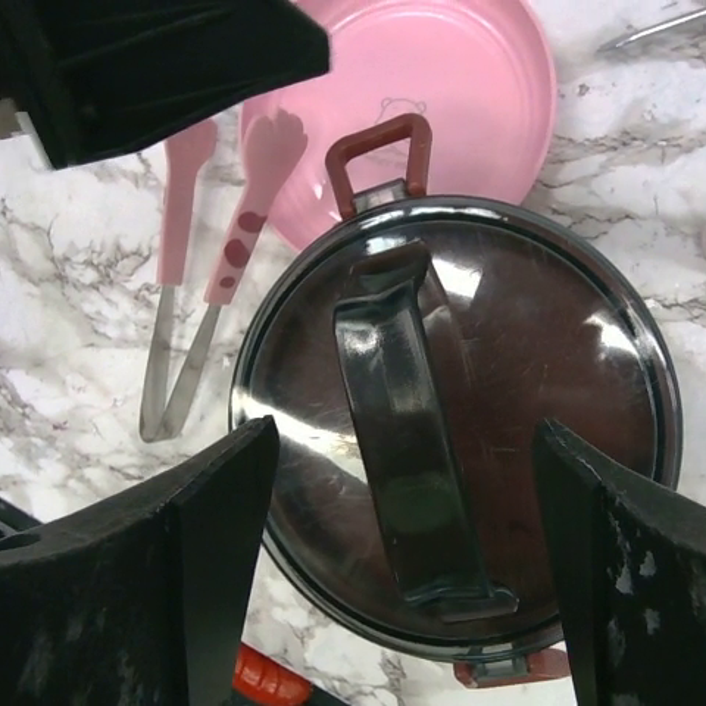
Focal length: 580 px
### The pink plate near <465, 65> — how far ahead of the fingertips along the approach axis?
The pink plate near <465, 65>: 11.2in.

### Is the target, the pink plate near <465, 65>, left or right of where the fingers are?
Hmm, right.

